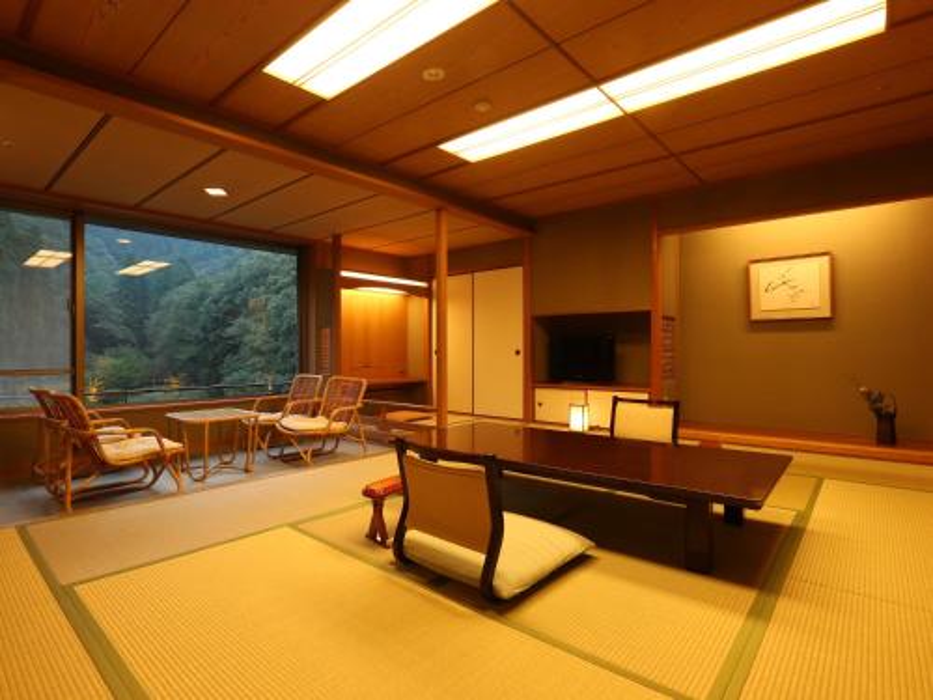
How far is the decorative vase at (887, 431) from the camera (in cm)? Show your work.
Edge pixels: (886, 412), (886, 446)
Physical size ~ 28.6 cm
Apparent size = 446 - 412 = 34 px
Focal length ~ 510 px
Depth = focal length * physical size / apparent size = 510 * 28.6 / 34 = 429.0 cm
